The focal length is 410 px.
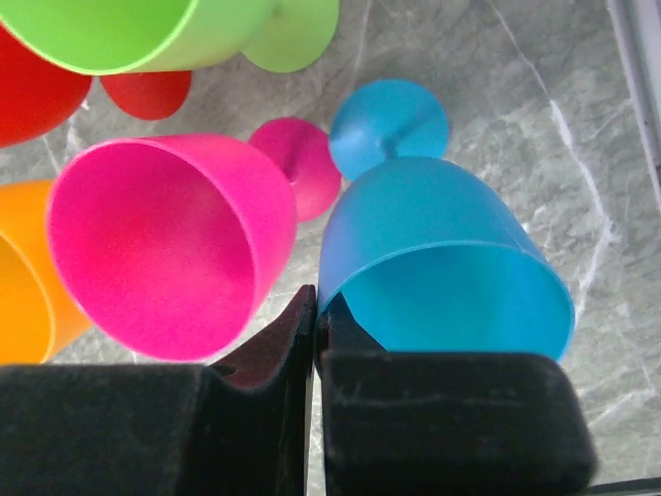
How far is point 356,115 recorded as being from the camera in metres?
0.256

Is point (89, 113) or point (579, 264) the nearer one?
point (579, 264)

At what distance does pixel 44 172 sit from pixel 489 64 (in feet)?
1.156

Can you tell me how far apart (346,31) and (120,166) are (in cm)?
17.1

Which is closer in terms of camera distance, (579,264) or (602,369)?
(579,264)

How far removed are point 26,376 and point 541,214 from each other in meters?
0.287

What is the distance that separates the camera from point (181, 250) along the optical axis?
0.654 feet

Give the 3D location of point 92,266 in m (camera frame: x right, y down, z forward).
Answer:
(-0.098, 0.008, 0.160)

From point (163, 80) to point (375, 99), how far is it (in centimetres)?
15.1

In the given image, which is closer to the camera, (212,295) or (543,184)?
(212,295)

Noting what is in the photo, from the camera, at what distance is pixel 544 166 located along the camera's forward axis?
257 millimetres

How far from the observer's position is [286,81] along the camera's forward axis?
0.888ft

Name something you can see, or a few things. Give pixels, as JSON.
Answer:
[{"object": "blue wine glass", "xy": [439, 258]}]

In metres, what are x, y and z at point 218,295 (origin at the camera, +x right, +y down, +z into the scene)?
(-0.056, 0.023, 0.190)

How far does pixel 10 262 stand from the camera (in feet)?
0.697

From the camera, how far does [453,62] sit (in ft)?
0.809

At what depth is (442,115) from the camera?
0.253m

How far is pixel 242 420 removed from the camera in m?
0.044
